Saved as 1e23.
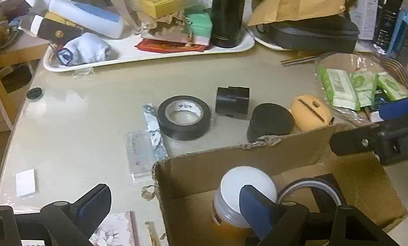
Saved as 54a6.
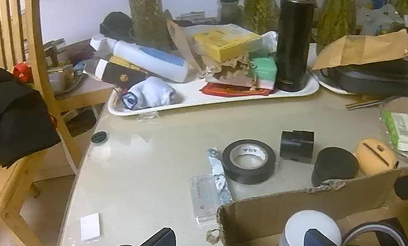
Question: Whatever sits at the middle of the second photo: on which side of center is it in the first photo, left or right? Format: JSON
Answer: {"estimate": "left"}

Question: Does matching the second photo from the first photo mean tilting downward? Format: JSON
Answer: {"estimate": "no"}

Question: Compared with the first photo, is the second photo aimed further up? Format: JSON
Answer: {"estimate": "yes"}

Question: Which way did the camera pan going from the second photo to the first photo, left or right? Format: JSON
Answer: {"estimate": "right"}

